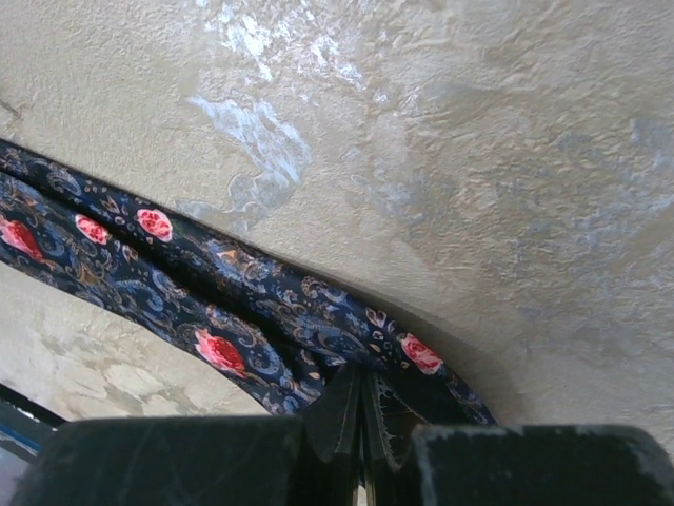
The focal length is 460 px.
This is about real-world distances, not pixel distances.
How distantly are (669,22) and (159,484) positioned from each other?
0.09 m

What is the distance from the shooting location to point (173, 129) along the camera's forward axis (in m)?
0.12

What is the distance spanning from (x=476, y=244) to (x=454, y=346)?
0.04 metres

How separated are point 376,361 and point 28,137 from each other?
0.13 metres

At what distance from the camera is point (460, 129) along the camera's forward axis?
9.0 cm

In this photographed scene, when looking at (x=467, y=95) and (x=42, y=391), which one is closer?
(x=467, y=95)

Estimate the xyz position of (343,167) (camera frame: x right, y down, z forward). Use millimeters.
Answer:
(2, -20, 107)

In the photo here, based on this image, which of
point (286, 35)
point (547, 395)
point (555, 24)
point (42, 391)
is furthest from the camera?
point (42, 391)

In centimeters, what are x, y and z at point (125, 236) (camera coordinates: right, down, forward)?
(-6.9, -0.5, 15.4)

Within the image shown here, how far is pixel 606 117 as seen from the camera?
0.256 ft

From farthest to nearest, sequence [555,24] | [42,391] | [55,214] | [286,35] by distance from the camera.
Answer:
1. [42,391]
2. [55,214]
3. [286,35]
4. [555,24]

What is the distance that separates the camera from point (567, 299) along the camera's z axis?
0.343 ft

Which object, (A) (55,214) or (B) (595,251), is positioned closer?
(B) (595,251)

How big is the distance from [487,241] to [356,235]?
3.3 centimetres

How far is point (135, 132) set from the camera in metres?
0.13

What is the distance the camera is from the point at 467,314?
12.0 cm

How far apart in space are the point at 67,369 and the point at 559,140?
0.28 meters

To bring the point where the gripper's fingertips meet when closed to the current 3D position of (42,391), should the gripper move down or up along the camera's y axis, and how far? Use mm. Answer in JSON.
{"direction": "down", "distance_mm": 52}

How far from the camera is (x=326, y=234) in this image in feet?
0.40

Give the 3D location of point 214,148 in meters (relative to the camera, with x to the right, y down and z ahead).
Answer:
(-0.031, -0.027, 0.120)

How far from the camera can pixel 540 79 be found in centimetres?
7.9

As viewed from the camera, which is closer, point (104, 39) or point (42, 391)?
point (104, 39)

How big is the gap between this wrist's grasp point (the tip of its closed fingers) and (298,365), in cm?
2.2

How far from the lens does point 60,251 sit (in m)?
0.17

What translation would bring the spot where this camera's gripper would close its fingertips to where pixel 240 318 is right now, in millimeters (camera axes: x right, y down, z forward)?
(-39, -17, 3)

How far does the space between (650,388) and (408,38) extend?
0.339 feet

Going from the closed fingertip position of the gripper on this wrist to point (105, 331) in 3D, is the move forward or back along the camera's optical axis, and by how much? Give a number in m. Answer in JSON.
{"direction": "forward", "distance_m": 0.066}
